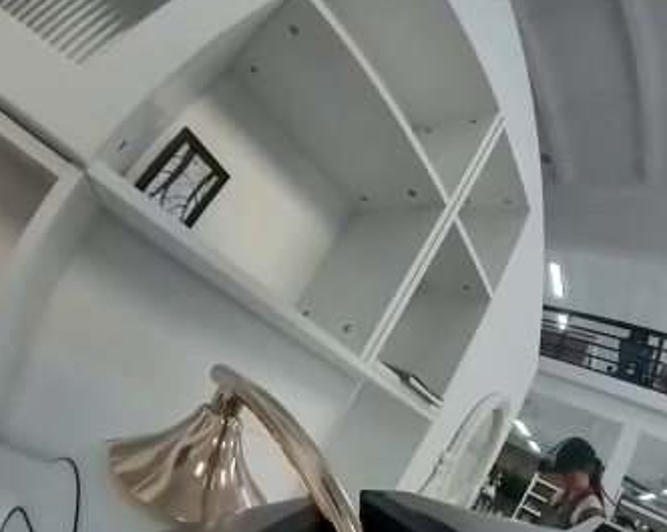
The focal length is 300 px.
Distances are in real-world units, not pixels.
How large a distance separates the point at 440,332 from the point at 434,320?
40 millimetres

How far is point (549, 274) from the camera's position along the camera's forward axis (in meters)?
4.79

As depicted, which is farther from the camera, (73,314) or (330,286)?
(330,286)

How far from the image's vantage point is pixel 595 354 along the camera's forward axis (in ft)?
10.96

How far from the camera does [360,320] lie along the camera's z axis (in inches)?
18.56

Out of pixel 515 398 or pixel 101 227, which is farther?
pixel 515 398

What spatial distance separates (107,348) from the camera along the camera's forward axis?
0.41 metres

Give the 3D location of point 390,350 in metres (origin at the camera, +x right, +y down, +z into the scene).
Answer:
(0.146, 0.211, 0.737)

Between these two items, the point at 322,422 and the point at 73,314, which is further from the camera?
the point at 322,422

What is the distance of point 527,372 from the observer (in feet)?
5.80

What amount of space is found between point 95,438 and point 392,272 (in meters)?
0.58

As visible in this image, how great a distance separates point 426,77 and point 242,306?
642 millimetres

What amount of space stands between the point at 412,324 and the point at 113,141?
2.277 ft

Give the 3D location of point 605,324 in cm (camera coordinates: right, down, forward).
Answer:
(399.6, 63.2, 347.6)

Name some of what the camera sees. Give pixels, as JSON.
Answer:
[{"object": "flared gold shade", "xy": [177, 464]}]

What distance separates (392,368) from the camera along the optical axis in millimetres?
486

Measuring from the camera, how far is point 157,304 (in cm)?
46.5

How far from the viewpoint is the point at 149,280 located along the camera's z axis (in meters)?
0.46
